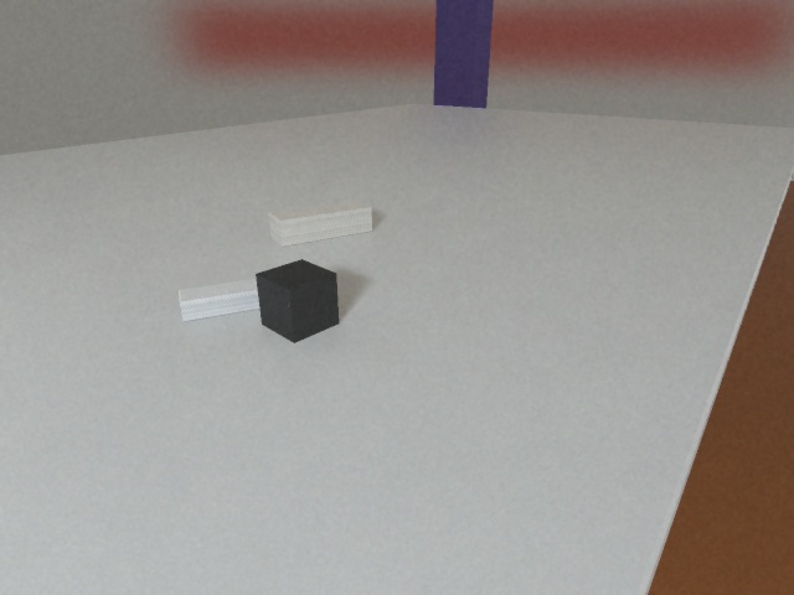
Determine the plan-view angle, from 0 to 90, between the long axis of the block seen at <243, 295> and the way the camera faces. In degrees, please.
67
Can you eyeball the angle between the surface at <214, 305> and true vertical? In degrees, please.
1
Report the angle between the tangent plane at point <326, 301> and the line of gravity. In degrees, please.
0
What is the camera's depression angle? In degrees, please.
25
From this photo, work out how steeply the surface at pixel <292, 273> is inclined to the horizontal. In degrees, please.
0
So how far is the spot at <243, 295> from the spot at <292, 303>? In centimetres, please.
5.9
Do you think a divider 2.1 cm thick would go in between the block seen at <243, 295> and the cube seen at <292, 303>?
No
